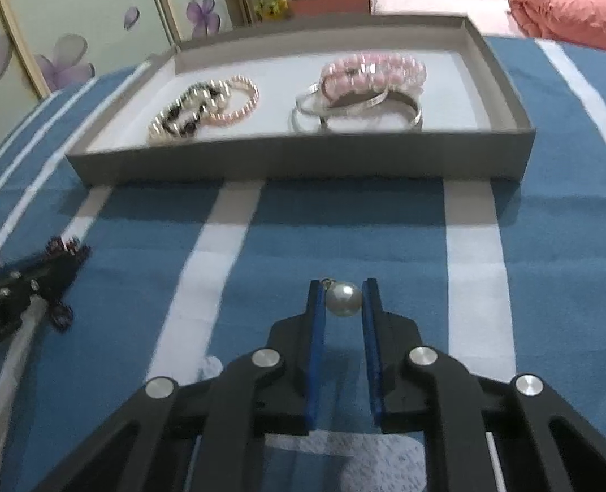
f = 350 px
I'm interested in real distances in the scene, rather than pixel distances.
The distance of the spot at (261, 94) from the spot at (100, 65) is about 114.5 centimeters.
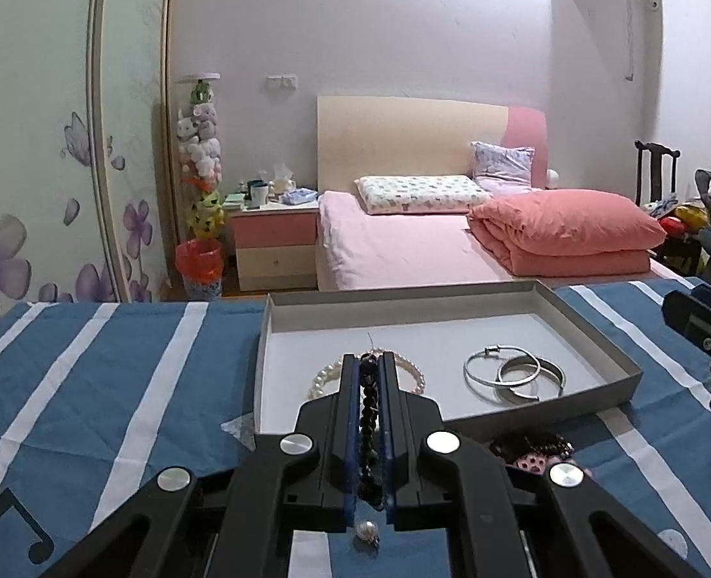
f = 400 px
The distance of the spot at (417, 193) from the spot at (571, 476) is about 193.4 centimeters.
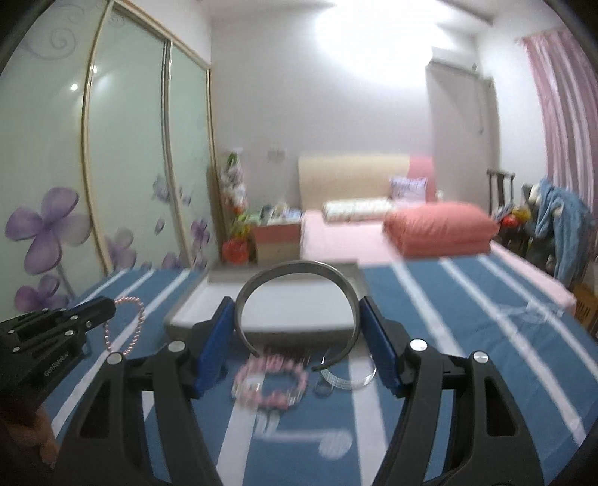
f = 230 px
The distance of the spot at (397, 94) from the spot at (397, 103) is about 10.7 centimeters.
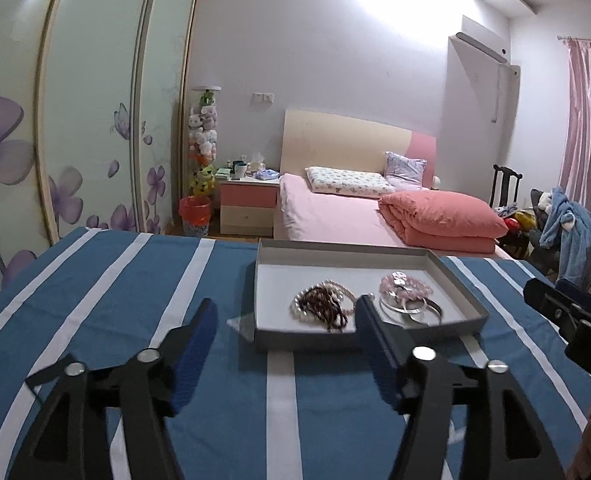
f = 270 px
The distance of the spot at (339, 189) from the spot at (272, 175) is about 55.0 centimeters.
